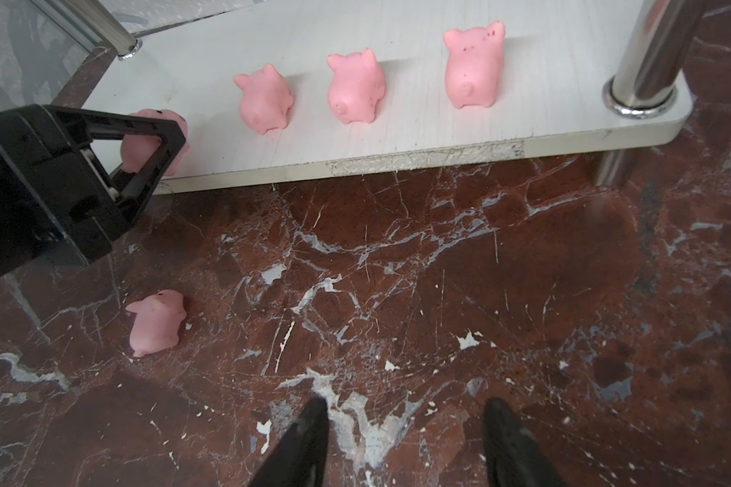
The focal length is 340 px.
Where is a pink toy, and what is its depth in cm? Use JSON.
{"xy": [474, 64], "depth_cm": 17.5}
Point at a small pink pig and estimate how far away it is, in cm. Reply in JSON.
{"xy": [266, 100], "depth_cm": 21.9}
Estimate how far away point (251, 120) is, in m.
0.220
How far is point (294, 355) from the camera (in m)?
0.230
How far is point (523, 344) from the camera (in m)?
0.192
